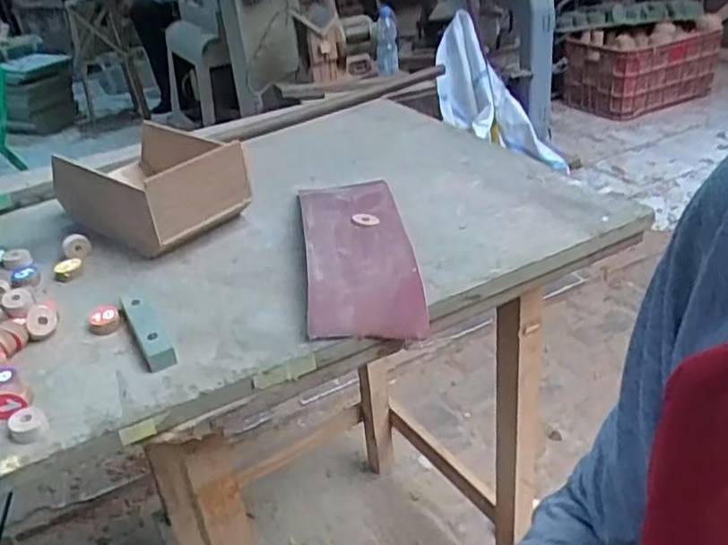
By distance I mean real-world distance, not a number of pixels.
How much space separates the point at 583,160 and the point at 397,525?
147.9cm

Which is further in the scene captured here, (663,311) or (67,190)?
(67,190)

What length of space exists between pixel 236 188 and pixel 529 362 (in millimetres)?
409

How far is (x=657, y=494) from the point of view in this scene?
264mm

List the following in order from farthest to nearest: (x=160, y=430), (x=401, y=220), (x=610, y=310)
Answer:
(x=610, y=310)
(x=401, y=220)
(x=160, y=430)

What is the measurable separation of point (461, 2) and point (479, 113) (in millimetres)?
326

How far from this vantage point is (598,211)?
672 mm

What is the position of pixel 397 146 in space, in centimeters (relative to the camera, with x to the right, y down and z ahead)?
(4.3, -16.2, 86.7)

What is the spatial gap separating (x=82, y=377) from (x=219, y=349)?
106 mm

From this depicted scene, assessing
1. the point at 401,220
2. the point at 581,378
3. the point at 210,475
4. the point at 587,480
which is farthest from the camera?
the point at 581,378

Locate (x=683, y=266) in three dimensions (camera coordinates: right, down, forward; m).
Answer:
(0.129, -0.002, 0.272)

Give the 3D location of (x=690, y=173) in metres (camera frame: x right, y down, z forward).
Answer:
(1.089, -0.330, 2.247)

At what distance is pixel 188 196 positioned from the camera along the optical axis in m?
0.653

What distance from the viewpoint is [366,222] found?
65.4cm

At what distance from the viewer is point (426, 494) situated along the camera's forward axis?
1.344 metres

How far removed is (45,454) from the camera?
0.453 m

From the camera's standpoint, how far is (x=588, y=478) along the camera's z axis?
1.273 feet

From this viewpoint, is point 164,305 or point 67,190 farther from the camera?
point 67,190

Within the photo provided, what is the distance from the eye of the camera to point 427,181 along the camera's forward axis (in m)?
0.766

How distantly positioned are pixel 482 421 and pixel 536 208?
89.7cm

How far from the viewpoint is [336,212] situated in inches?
26.04

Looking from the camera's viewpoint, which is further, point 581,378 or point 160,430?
point 581,378

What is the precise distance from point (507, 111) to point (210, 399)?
180.0cm
